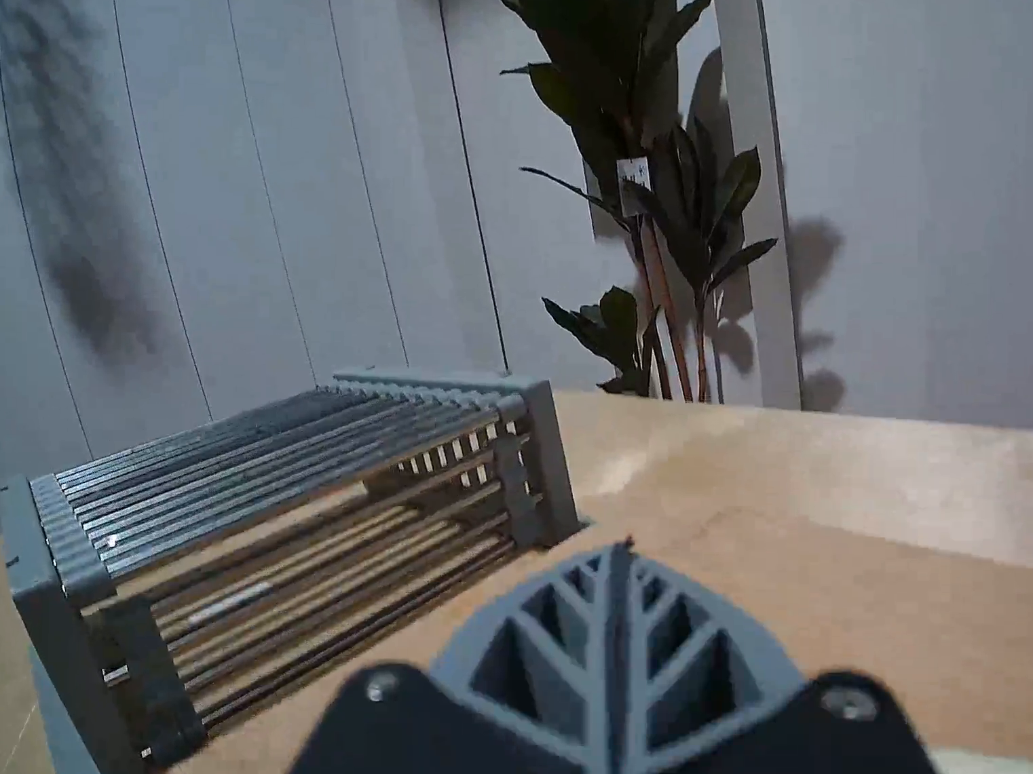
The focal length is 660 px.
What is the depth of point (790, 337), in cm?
169.0
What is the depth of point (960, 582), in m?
0.223
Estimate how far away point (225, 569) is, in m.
0.223
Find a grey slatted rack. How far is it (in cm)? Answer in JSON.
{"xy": [265, 541], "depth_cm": 23.4}
